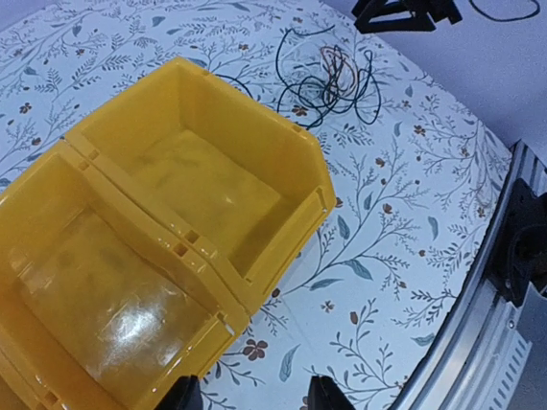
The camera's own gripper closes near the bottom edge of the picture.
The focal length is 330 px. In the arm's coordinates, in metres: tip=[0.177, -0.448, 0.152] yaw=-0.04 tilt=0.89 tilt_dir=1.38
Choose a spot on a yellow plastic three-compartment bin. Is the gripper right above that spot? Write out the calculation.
Yellow plastic three-compartment bin: pixel (121, 263)
Going straight down, the gripper lands at: (219, 377)
Gap right in the picture ≈ -0.081 m
Gap up in the picture ≈ 0.083 m
Picture right, in the arm's axes = (cos(yaw), sin(yaw)) = (cos(-0.04), sin(-0.04)) = (0.999, -0.040)
Picture up, in the arm's axes = (-sin(yaw), cos(yaw)) = (0.040, 0.999)
Move = gap right * picture right + gap up * picture up = -0.081 * (0.999, -0.040) + 0.083 * (0.040, 0.999) = (-0.078, 0.086) m
Goal = tip + move = (0.177, -0.448) + (-0.078, 0.086) = (0.099, -0.362) m
Length of the move = sqrt((-0.078)^2 + 0.086^2) = 0.116 m
Lined up (within 0.02 m)? 0.116 >= 0.02, so no
